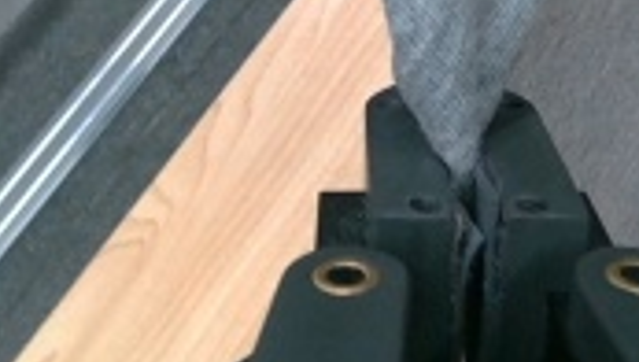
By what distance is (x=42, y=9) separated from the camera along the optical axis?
132.9 centimetres

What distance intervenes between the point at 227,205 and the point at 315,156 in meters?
0.053

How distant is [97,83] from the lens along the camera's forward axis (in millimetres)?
1234

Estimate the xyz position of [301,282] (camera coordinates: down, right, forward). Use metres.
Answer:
(0.009, -0.002, 0.073)

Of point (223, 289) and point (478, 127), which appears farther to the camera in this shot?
point (223, 289)

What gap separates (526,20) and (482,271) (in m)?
0.029

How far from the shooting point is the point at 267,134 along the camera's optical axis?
430mm

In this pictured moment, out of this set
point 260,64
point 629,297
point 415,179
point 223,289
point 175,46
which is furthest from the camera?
point 175,46

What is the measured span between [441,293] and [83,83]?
1.234 meters

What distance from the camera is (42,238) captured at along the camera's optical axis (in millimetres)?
1176

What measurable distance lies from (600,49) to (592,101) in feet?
0.050

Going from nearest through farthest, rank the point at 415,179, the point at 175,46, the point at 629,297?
the point at 629,297
the point at 415,179
the point at 175,46

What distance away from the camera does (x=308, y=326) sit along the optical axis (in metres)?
0.068

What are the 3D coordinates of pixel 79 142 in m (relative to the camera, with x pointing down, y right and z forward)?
(-0.060, -0.356, 1.207)

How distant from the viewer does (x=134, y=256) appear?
428 millimetres

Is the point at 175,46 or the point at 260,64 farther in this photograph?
the point at 175,46

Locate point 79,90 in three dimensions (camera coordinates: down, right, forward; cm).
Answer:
(-14.1, -36.8, 124.1)

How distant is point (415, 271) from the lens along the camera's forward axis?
3.23 inches

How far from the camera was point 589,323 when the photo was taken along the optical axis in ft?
0.225

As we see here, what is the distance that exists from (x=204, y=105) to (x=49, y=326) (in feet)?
2.519

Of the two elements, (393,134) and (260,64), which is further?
(260,64)

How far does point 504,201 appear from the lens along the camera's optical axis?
81 mm
